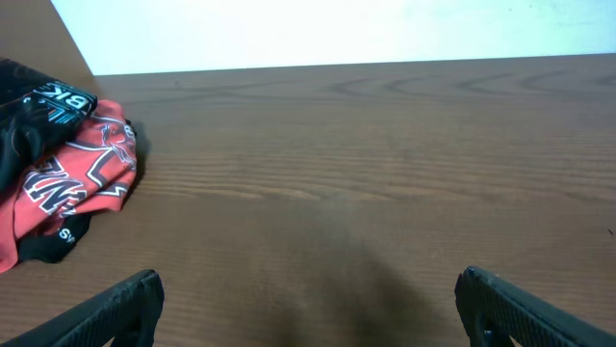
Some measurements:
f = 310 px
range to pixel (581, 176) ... 31.9 cm.
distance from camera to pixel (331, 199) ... 32.5 cm.
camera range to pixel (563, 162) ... 33.7 cm.
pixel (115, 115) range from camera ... 38.2 cm.
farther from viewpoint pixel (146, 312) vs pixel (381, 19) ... Pixel (381, 19).
